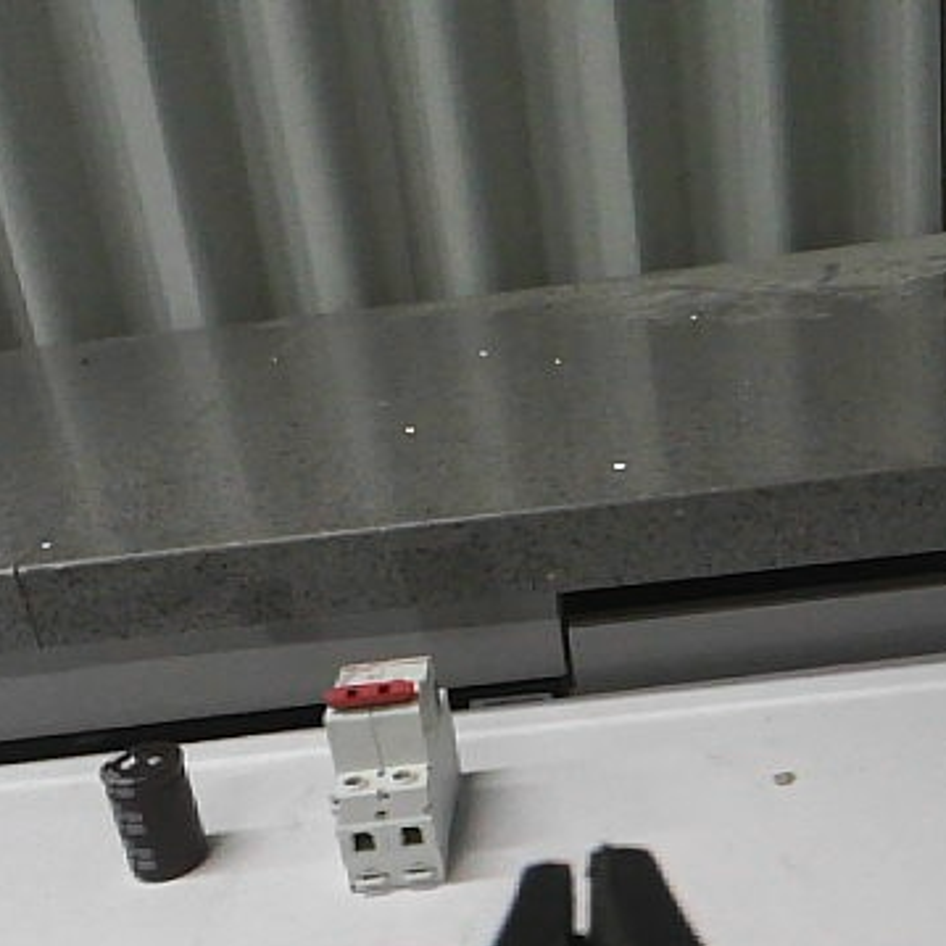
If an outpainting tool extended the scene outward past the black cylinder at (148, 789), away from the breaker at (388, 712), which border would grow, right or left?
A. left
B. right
A
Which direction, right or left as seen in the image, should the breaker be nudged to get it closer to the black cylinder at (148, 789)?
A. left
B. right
A
